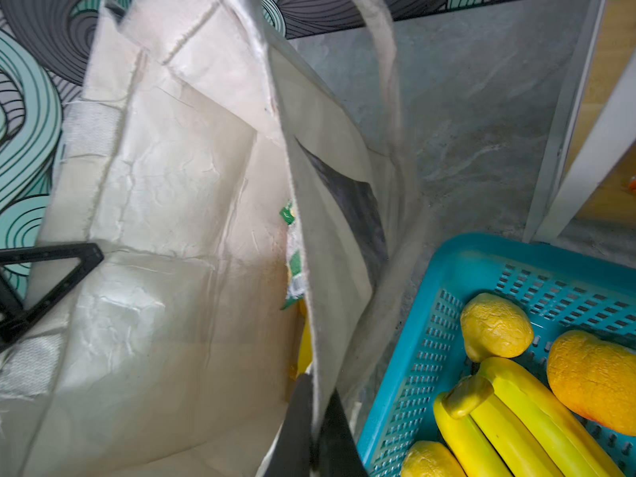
From where this photo was taken, how far away is pixel (148, 233) in cm? Roughly is fine.
Somewhere near 25 centimeters.
How far away does pixel (485, 108) sit from the point where this was shot in cm? Roughly is fine.
35 centimeters, roughly.
Camera-to-pixel (397, 351) range in cm? Roughly is fine.
22 centimeters from the camera.
